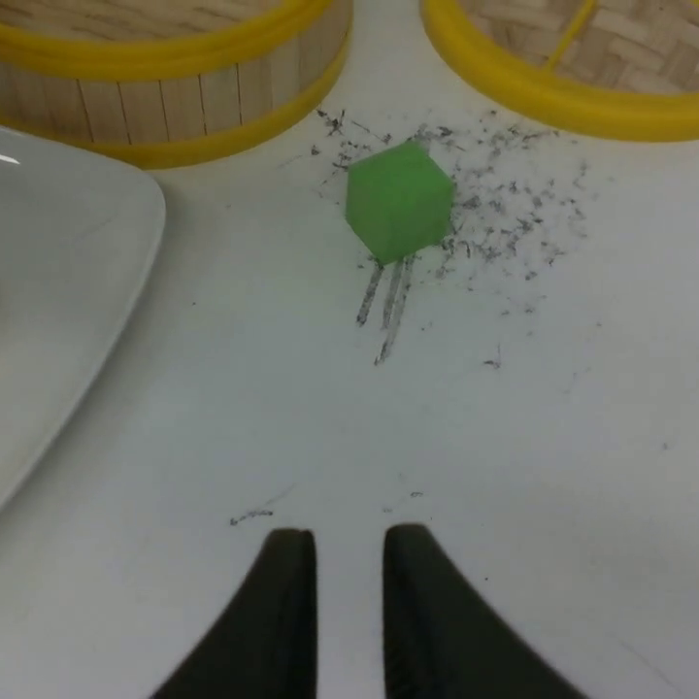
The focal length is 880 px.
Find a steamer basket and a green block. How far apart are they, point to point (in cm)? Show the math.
Steamer basket: at (156, 81), depth ≈ 39.2 cm
Green block: at (397, 212), depth ≈ 37.5 cm
Offset across the image ≈ 12.2 cm
Depth offset = 39.2 - 37.5 = 1.7 cm
Distance = sqrt(offset across the image^2 + depth offset^2) = sqrt(12.2^2 + 1.7^2) = 12.3 cm
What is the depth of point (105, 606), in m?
0.308
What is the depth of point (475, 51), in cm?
46.3
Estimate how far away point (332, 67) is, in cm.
46.0
